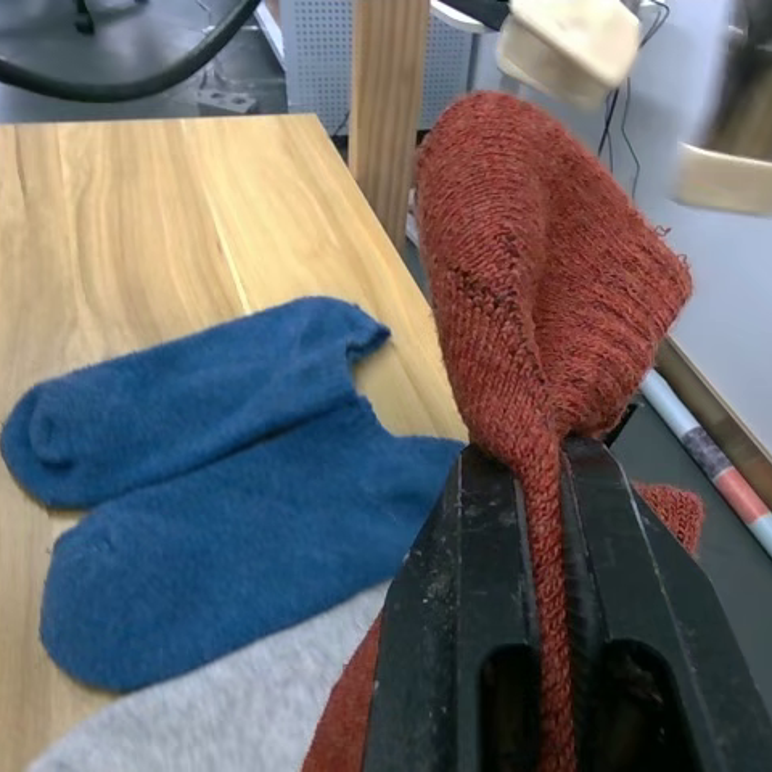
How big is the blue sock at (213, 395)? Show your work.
Real size ≈ 18.2 cm
Edge pixels: (7, 464), (384, 338)
Apparent size = sqrt((384 - 7)^2 + (464 - 338)^2) = 397 px
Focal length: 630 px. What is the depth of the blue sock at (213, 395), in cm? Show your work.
Distance = focal length * real size / apparent size = 630 * 18.2 / 397 = 28.9 cm
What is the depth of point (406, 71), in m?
0.414
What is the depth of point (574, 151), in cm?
10.9
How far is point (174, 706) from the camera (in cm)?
20.9
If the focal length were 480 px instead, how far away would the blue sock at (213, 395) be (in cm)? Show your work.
Distance = focal length * real size / apparent size = 480 * 18.2 / 397 = 22.0 cm
